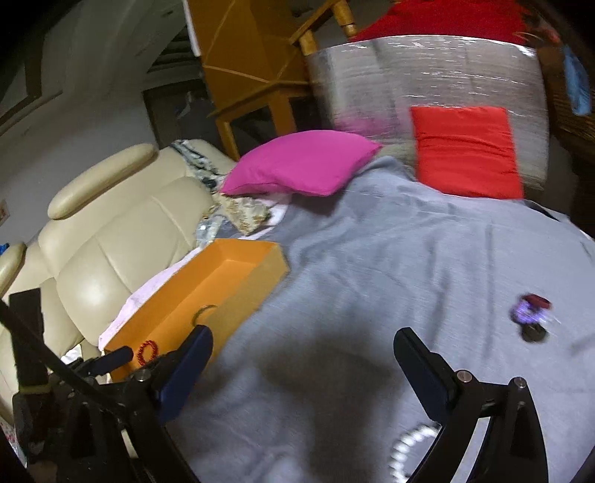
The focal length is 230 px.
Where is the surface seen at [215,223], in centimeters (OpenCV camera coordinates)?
(-25.8, -11.5, 64.6)

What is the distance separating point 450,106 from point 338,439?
1.008 m

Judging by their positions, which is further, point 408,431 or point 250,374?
point 250,374

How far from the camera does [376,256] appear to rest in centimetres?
39.3

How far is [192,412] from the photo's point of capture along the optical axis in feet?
0.744

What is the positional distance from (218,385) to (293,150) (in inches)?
21.76

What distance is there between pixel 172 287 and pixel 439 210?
24.46 inches

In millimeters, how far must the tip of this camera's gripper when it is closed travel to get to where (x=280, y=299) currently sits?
235

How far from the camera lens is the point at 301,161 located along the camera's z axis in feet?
1.696

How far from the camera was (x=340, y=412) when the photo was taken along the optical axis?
0.657ft

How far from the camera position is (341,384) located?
22.9 centimetres

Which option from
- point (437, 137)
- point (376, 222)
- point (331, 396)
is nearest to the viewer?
point (331, 396)

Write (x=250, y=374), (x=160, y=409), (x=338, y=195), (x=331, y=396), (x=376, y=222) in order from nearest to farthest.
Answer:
1. (x=160, y=409)
2. (x=331, y=396)
3. (x=250, y=374)
4. (x=376, y=222)
5. (x=338, y=195)

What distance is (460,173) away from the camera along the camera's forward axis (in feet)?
1.829

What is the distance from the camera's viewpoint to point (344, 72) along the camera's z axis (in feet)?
2.297

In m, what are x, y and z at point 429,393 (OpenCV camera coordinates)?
(0.049, 0.050, 0.067)

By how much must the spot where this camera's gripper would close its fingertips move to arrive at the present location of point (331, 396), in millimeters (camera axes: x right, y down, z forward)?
(33, 112, 90)

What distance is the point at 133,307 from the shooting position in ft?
1.582

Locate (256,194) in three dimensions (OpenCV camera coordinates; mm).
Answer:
(-135, -201, 655)

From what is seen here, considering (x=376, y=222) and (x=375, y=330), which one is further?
(x=376, y=222)

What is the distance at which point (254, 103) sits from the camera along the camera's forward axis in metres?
0.777

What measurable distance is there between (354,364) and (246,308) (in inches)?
7.22

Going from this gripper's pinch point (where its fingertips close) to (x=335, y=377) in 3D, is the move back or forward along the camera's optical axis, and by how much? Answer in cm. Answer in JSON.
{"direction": "forward", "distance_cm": 10.9}

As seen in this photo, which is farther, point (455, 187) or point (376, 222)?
point (455, 187)

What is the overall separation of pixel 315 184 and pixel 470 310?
0.376 metres

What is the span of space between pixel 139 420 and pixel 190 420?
256mm

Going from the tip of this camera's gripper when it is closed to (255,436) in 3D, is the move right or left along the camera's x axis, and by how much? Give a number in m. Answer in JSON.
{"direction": "left", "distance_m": 0.051}
